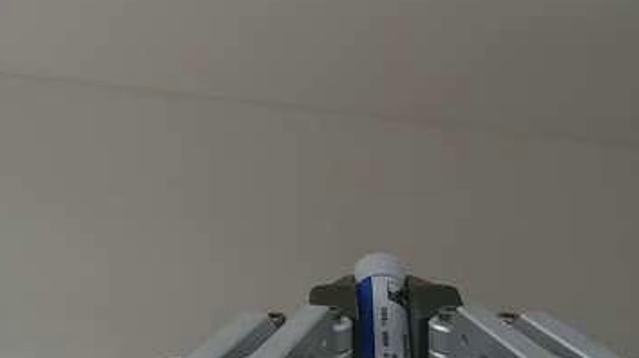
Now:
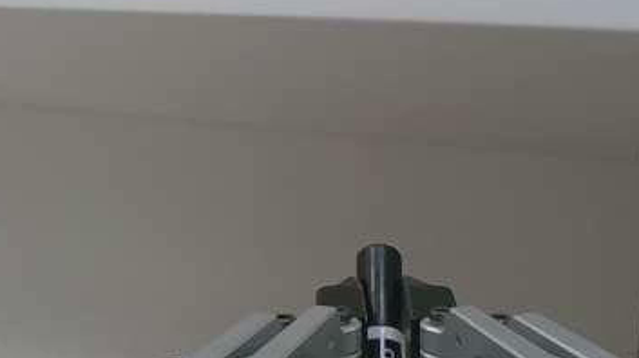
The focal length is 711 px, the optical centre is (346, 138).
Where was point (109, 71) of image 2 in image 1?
[67, 17]
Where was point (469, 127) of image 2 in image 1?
[515, 103]
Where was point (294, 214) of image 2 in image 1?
[288, 205]
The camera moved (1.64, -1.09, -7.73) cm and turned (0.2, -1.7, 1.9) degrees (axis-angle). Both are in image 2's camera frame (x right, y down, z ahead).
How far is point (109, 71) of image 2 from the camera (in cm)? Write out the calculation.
Same point in image 1: (67, 17)
Lens distortion: small
Corrected for the turn = (67, 17) rotated by (-0.2, 1.7, -1.9) degrees = (87, 30)
Parallax in y = 30 - 71 = -41 px
Pixels from centre = 30 - 138 = -108 px
Depth = (focal length * move down - pixels from centre * move ahead) / parallax = (711 * (-1.09) - (-108) * (-7.73)) / (-41) = (-774.99 - 834.84) / (-41) = -1609.83 / (-41) = 39.3 cm
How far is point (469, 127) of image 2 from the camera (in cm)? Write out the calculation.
Same point in image 1: (515, 103)
Lens distortion: small
Corrected for the turn = (515, 103) rotated by (-0.2, 1.7, -1.9) degrees = (536, 99)
Parallax in x = 536 - 469 = 67 px
Pixels from centre = 536 - 346 = 190 px
Depth = (focal length * move right - pixels from centre * move ahead) / parallax = (711 * 1.64 - 190 * (-7.73)) / 67 = (1166.04 - (-1468.7)) / 67 = 2634.74 / 67 = 39.3 cm
